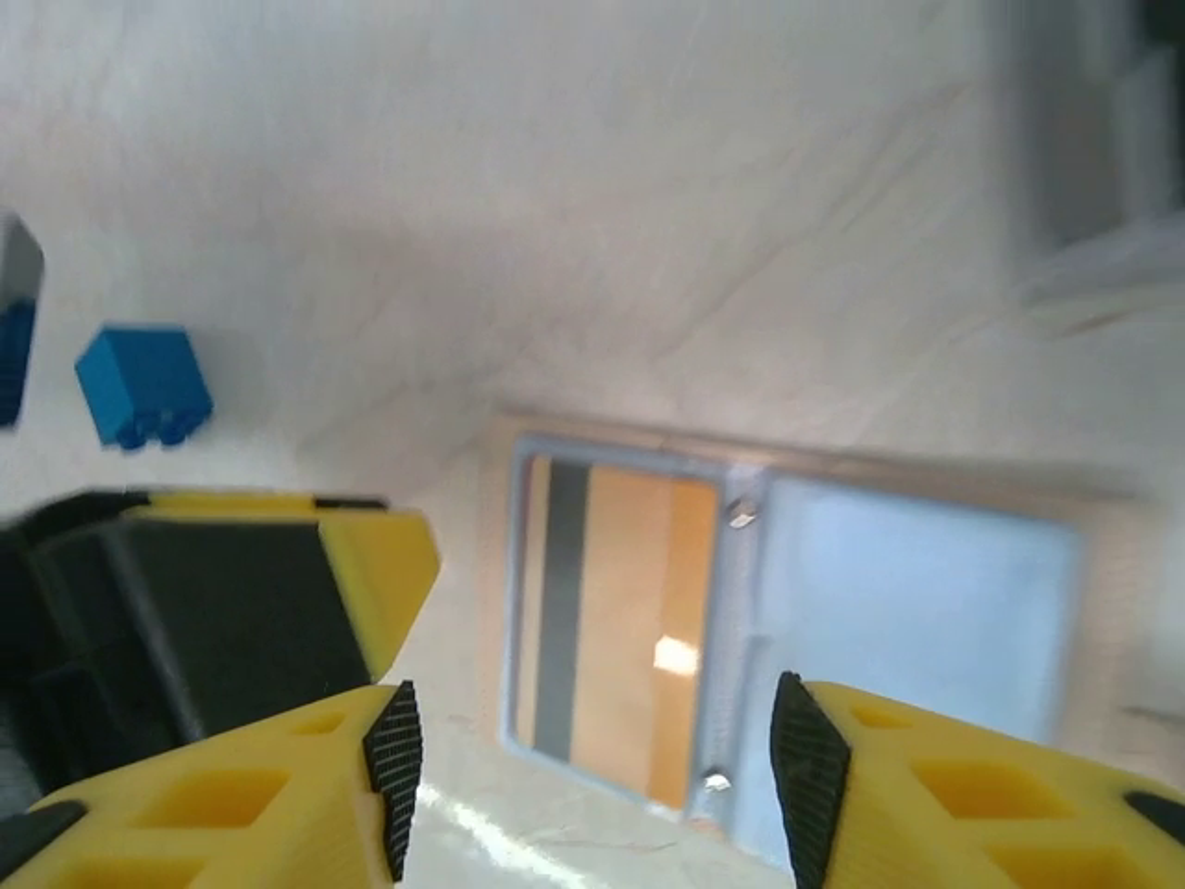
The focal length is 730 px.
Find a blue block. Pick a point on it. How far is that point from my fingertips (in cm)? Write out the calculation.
Where the fingertips would meet: pixel (595, 721), depth: about 9.3 cm
Blue block: pixel (143, 386), depth: about 27.8 cm
Ahead = object depth - fingertip depth = 27.8 - 9.3 = 18.5 cm
Right of the fingertips: about -17.1 cm
Down from the fingertips: about -5.9 cm
Distance = sqrt(ahead^2 + right^2 + down^2) = sqrt(18.5^2 + (-17.1)^2 + (-5.9)^2) = 25.9 cm
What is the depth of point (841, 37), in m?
0.158
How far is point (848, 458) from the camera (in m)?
0.166
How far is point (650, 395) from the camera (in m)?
0.192
